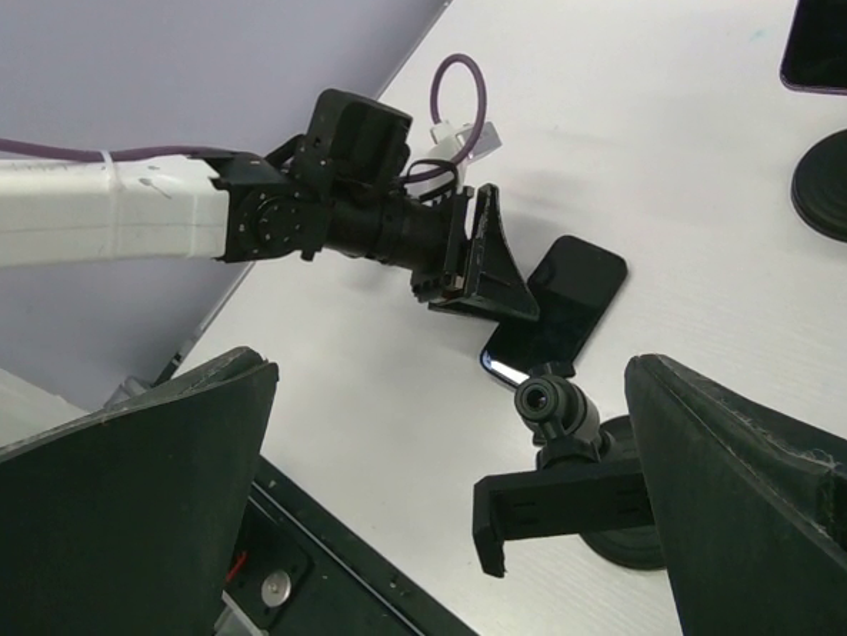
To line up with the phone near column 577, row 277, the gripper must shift right.
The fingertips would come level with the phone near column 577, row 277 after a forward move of 28.8 centimeters.
